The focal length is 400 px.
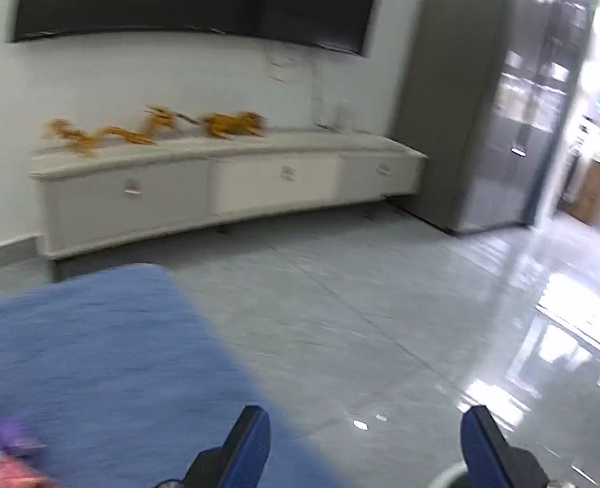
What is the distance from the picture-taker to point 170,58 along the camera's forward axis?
1356 mm

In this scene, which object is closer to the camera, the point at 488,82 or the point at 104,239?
the point at 104,239

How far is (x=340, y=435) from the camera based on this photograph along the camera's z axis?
82.0 centimetres

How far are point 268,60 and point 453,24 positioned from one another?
1.00m

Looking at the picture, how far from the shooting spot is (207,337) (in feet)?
1.24

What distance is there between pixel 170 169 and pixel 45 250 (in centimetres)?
49.5

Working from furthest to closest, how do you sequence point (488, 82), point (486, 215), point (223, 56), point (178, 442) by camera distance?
1. point (486, 215)
2. point (488, 82)
3. point (223, 56)
4. point (178, 442)

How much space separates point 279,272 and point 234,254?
0.684ft

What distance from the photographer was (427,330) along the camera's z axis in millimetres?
1237

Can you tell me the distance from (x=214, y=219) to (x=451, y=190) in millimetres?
1222

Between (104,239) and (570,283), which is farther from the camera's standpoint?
(570,283)

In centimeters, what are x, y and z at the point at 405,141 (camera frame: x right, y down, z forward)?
(57.6, -59.5, 216.9)

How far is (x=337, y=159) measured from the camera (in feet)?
5.67

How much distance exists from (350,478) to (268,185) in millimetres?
1135

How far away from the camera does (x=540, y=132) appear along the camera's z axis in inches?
82.68

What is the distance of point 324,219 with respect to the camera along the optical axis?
1.98 m

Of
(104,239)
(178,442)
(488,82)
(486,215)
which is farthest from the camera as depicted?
(486,215)

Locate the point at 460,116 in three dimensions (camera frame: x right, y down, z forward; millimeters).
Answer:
(786, -680, 1856)

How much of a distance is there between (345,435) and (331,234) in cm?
110.3

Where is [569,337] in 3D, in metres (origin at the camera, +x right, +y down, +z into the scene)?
(1.087, 0.350, 1.317)

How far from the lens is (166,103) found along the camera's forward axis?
4.678ft

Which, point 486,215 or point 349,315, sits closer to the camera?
point 349,315

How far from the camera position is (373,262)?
1.64m
